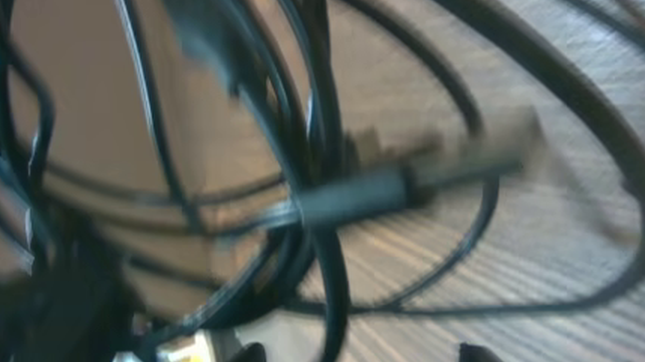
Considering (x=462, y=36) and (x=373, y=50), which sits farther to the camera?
(x=373, y=50)

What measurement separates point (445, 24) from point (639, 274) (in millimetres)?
113

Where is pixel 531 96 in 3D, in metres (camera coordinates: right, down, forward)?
(0.070, -0.028, 0.157)

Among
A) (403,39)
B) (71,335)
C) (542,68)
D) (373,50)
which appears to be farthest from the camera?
(373,50)

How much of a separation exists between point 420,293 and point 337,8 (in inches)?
6.21

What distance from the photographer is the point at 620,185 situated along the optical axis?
0.437ft

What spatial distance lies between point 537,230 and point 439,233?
5.8 cm

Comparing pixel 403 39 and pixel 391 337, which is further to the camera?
pixel 391 337

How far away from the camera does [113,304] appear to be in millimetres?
116

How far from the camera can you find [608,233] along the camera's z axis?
0.140 metres

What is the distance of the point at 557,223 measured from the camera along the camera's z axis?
15.7 cm

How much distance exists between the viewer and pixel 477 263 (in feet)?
0.653

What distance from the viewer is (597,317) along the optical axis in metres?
0.149

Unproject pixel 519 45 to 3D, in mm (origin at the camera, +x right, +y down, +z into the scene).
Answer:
(66, -45, 157)

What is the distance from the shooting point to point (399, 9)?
21.4cm

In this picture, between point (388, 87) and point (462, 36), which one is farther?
point (388, 87)

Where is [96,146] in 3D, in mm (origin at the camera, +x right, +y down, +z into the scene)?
(-312, -48, 712)

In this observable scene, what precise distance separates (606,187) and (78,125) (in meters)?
0.703

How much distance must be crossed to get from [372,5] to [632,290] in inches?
6.52

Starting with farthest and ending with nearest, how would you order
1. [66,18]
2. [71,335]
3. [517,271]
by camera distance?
[66,18] → [517,271] → [71,335]

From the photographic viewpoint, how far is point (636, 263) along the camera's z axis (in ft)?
0.435

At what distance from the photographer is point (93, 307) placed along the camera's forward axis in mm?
111

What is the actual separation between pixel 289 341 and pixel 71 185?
411 millimetres
